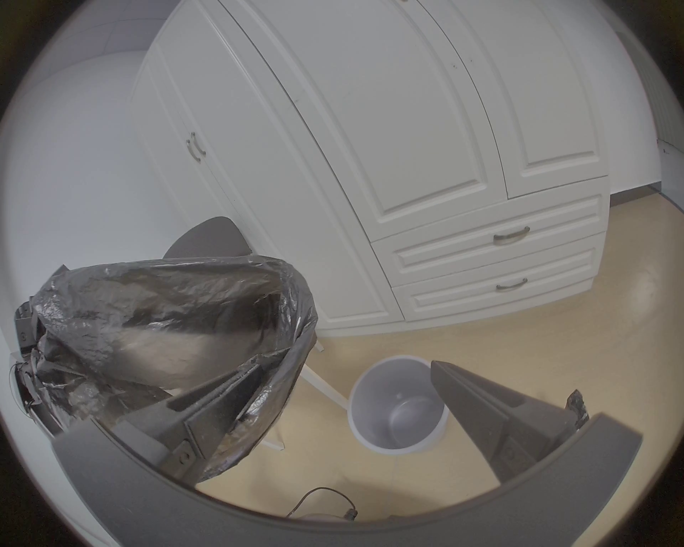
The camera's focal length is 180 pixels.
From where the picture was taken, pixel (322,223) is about 54.9cm away.
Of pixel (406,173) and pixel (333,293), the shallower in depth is pixel (406,173).
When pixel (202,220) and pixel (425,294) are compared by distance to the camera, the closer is pixel (425,294).
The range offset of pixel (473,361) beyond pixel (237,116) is 10.4cm.
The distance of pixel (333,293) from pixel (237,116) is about 69.9cm.
